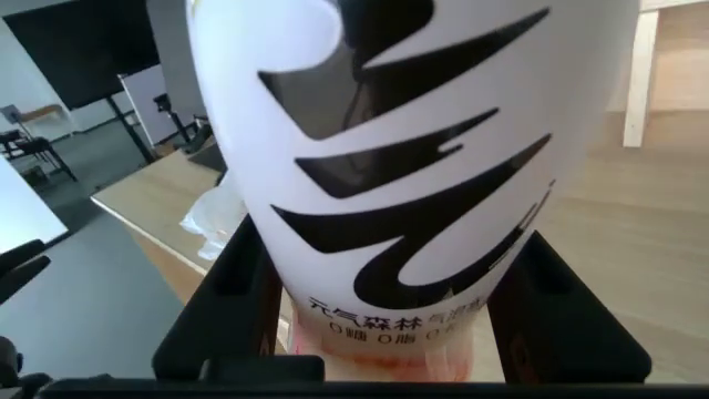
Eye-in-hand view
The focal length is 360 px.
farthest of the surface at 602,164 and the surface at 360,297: surface at 602,164
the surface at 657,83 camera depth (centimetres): 46.1
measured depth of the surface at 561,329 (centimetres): 7.2
